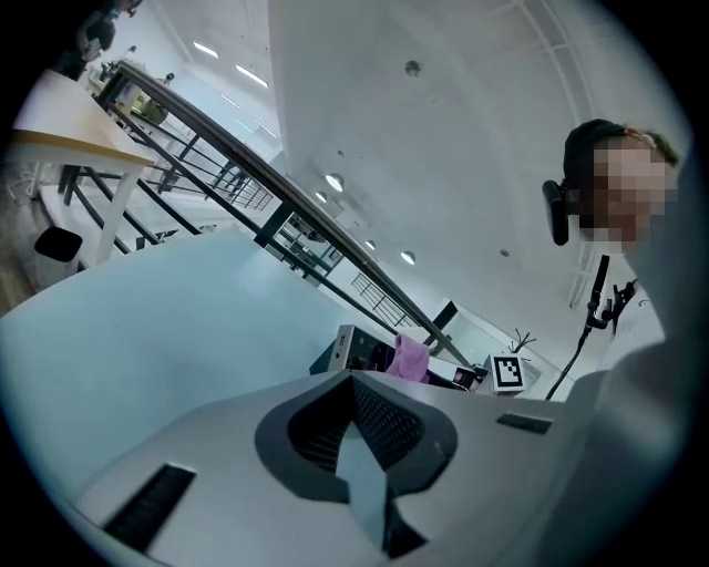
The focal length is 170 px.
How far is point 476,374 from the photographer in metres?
0.24
